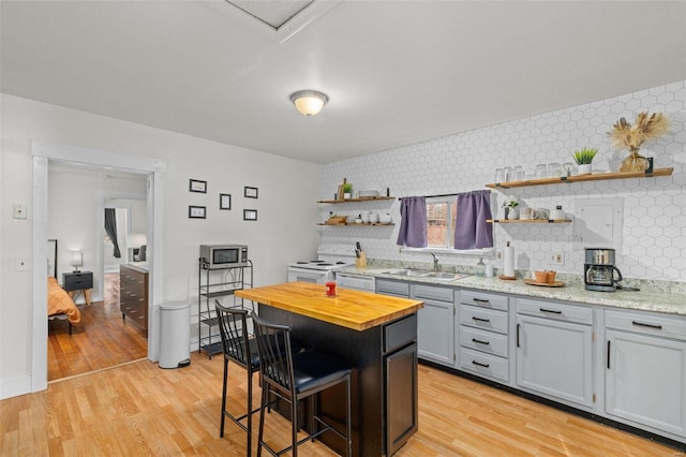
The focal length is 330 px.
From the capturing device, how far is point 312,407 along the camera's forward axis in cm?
227

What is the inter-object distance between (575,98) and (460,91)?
104 cm

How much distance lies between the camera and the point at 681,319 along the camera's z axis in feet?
7.11

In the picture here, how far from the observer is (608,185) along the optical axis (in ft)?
9.62

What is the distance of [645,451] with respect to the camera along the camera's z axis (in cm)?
220

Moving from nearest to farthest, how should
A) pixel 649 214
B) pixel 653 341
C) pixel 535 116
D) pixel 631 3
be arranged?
pixel 631 3 < pixel 653 341 < pixel 649 214 < pixel 535 116

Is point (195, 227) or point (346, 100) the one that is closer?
point (346, 100)

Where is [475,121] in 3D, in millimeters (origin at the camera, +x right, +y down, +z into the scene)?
(1378, -1111, 3469)

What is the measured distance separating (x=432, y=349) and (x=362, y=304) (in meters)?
1.68

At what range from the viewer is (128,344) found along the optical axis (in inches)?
162

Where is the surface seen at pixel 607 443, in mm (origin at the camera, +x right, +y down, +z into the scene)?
(1802, 1466, 2271)

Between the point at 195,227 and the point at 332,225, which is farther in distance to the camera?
the point at 332,225

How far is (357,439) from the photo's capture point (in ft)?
6.75

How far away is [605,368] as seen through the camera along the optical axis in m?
2.46

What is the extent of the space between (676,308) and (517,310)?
99 centimetres

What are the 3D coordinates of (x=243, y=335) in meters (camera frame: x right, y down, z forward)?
(-0.62, 0.66, 2.08)

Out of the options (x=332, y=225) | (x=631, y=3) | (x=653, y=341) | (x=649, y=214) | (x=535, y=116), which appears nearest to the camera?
(x=631, y=3)

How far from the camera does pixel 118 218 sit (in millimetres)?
9195

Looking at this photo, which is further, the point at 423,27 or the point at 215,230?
the point at 215,230

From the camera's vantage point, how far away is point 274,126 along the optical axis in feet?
11.9

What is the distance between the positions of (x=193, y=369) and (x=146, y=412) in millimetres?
852

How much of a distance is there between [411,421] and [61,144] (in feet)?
12.5

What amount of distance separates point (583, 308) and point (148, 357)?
4.28m
